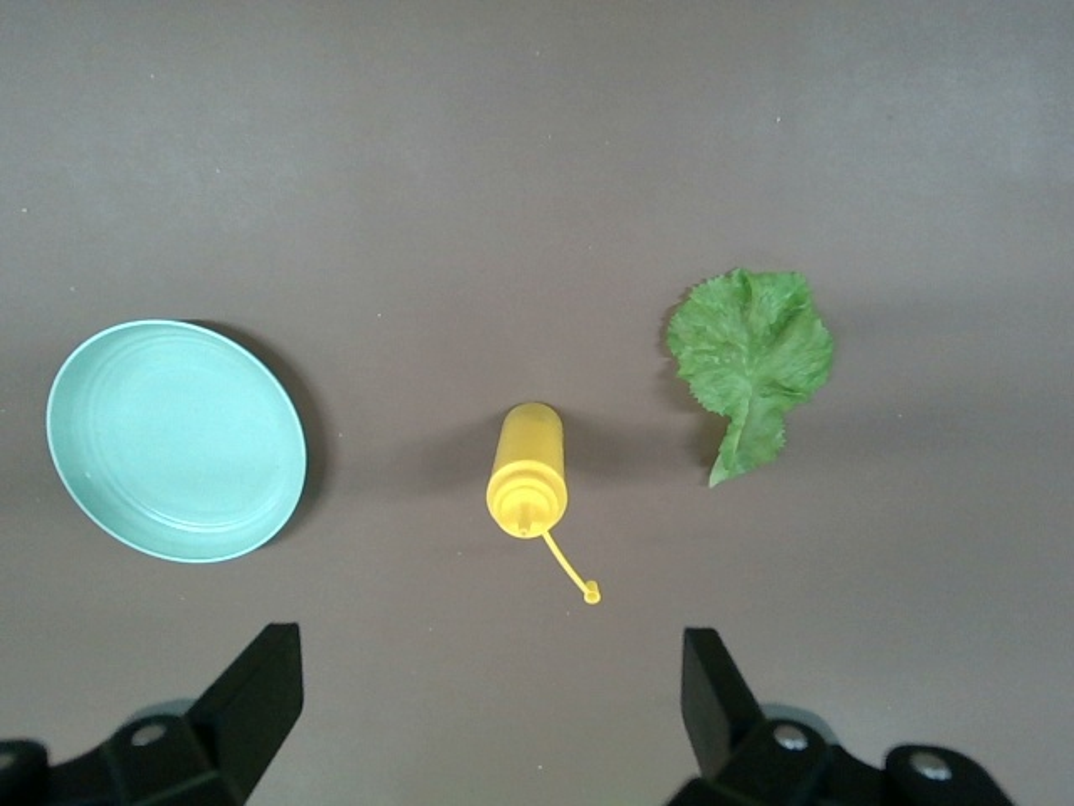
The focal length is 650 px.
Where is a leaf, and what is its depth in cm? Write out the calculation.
Location: (750, 345)
Endpoints: (729, 274), (781, 446)
Size in pixels = sqrt((781 - 729)**2 + (446 - 274)**2) = 180 px
Real size ~ 14.0 cm
Depth = focal length * real size / size in pixels = 650 * 14.0 / 180 = 50.6 cm
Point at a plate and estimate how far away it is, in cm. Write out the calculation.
Location: (177, 444)
Endpoints: (80, 345), (270, 535)
Size in pixels = sqrt((270 - 80)**2 + (535 - 345)**2) = 269 px
Real size ~ 19.7 cm
Depth = focal length * real size / size in pixels = 650 * 19.7 / 269 = 47.6 cm
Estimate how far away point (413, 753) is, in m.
0.608
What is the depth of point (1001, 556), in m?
0.537
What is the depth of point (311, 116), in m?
0.450
